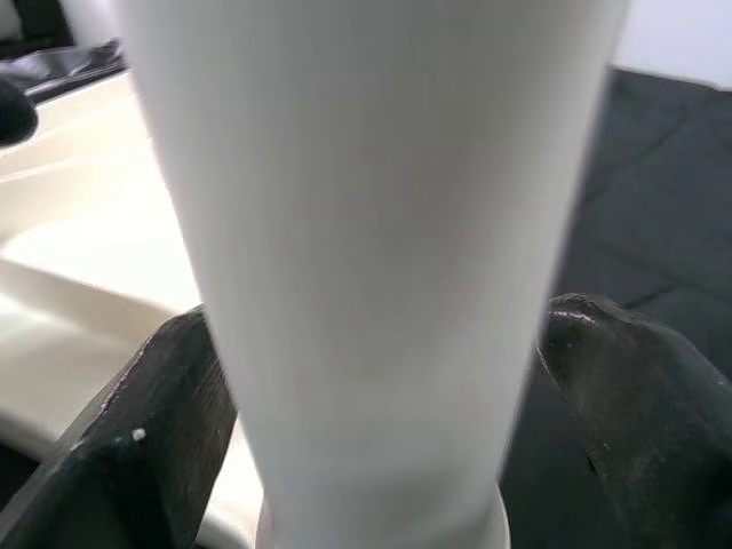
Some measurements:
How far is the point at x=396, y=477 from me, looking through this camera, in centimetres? 6.4 centimetres, roughly.
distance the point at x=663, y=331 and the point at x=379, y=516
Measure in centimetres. 5.1 centimetres or so.
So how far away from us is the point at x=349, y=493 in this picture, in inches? The depth is 2.6 inches.
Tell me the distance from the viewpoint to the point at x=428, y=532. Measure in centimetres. 7.5 centimetres, roughly.
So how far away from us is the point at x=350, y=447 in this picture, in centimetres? 6.2 centimetres.
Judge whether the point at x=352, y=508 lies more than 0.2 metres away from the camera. no
